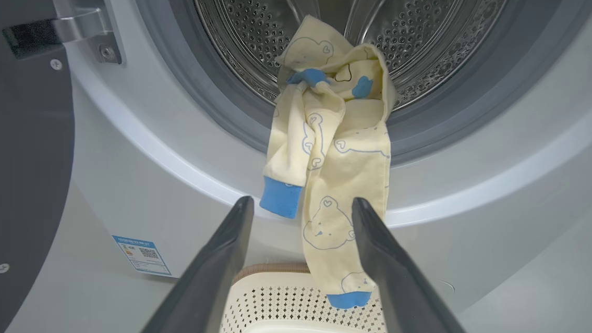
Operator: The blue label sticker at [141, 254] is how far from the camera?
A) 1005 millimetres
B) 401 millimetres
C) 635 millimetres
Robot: B)
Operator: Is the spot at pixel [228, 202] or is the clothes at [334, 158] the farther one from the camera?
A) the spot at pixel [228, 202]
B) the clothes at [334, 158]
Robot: A)
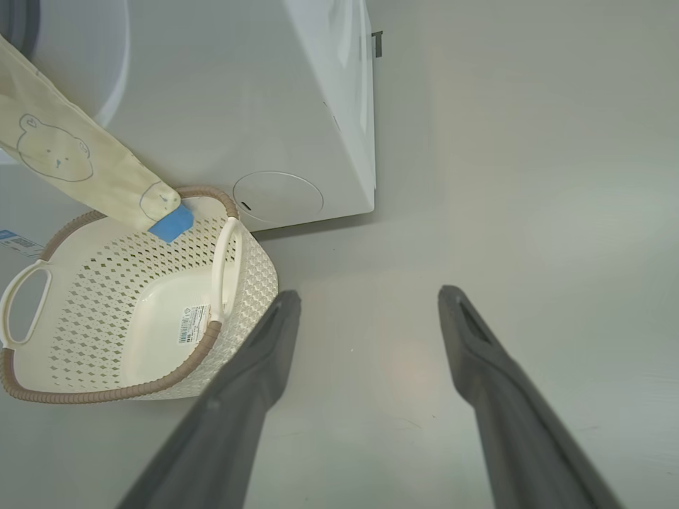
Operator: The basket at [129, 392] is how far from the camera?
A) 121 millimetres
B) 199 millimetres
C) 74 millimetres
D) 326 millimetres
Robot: D)
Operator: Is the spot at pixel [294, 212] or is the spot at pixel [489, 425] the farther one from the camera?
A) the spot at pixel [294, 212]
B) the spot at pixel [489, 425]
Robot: A)
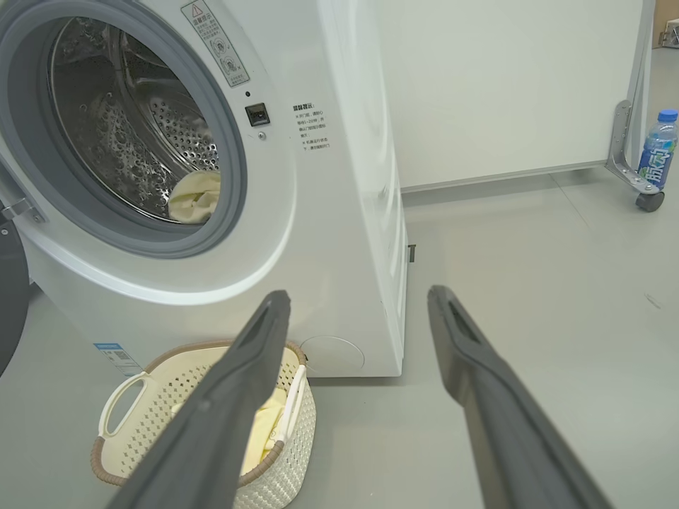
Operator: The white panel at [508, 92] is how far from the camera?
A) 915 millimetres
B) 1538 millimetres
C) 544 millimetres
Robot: A)
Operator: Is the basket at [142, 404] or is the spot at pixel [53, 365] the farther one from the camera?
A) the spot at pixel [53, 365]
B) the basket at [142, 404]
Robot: A)
